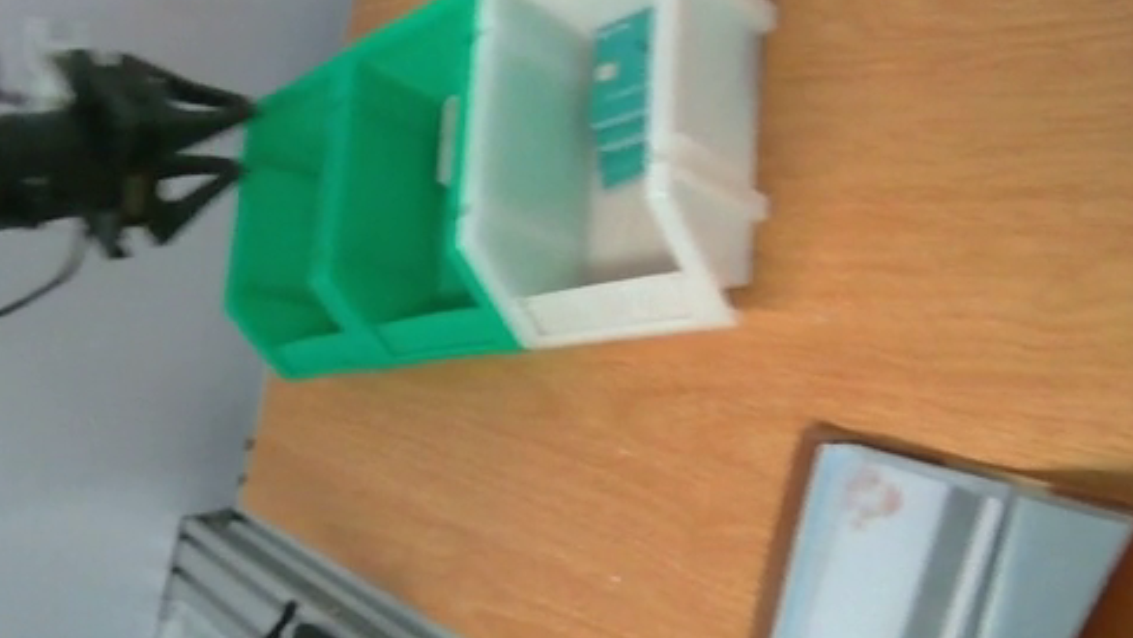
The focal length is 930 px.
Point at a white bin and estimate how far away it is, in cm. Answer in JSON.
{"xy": [584, 263], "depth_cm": 47.9}
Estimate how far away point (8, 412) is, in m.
0.669
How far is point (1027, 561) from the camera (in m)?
0.301
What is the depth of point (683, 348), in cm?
43.1
